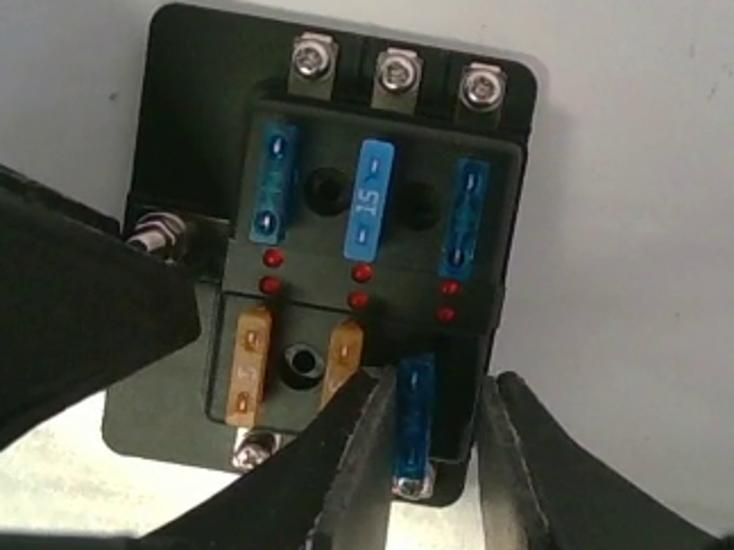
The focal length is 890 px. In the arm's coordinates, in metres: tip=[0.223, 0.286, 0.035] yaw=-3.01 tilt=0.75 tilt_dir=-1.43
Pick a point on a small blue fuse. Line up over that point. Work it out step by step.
Small blue fuse: at (282, 139)
Going straight down, the gripper lands at: (420, 382)
Error right in the picture ≈ -0.023 m
Error up in the picture ≈ 0.041 m
Picture right, in the arm's axes = (cos(yaw), sin(yaw)) = (cos(-3.01), sin(-3.01)) = (-0.991, -0.131)
Picture up, in the arm's axes = (-sin(yaw), cos(yaw)) = (0.131, -0.991)
Move = error right × picture right + error up × picture up = -0.023 × (-0.991, -0.131) + 0.041 × (0.131, -0.991) = (0.028, -0.038) m
New position = tip + move = (0.223, 0.286) + (0.028, -0.038) = (0.251, 0.248) m
Length of the move = √(0.028² + (-0.038)²) = 0.047 m
Already lined up (within 0.02 m)? 0.047 ≥ 0.02, so no
